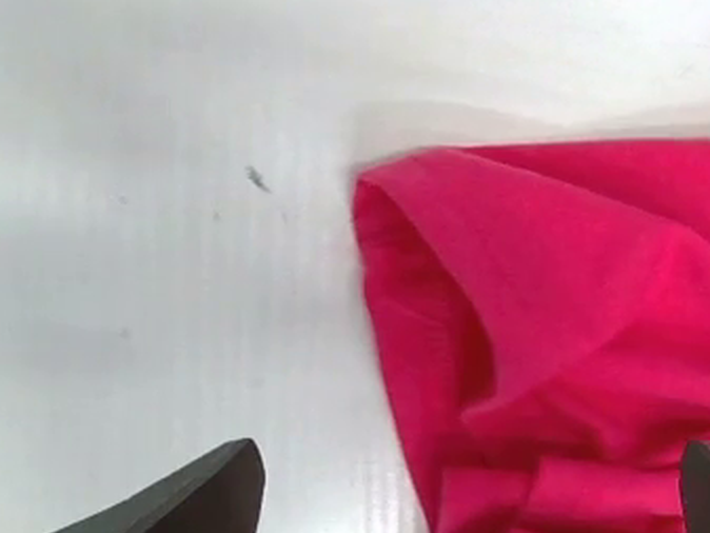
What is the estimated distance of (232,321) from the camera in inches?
8.58

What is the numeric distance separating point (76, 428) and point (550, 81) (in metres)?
0.151

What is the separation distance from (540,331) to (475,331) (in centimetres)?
2.5

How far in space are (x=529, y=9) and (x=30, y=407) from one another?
162mm

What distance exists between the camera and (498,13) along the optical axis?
0.714ft

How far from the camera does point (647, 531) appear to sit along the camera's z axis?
21.5 cm

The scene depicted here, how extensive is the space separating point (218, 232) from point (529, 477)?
100 millimetres

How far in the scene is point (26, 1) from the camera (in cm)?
21.2

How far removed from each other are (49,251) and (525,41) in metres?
0.130

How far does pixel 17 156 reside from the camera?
21.4 centimetres

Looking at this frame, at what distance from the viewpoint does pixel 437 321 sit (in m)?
0.212

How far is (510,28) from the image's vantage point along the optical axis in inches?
8.58

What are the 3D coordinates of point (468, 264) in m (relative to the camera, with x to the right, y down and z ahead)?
(0.026, 0.000, 0.190)

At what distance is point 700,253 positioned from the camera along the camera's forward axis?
20.7 centimetres

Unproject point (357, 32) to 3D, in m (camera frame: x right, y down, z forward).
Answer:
(0.001, -0.058, 0.216)

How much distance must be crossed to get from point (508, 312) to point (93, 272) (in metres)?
0.103

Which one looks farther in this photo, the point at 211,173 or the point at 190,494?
the point at 211,173

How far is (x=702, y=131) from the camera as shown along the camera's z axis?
0.728 feet

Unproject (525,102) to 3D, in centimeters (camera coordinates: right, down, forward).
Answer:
(4.5, -4.3, 21.9)

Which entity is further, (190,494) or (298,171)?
(298,171)

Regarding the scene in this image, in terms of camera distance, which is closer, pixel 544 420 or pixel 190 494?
pixel 190 494
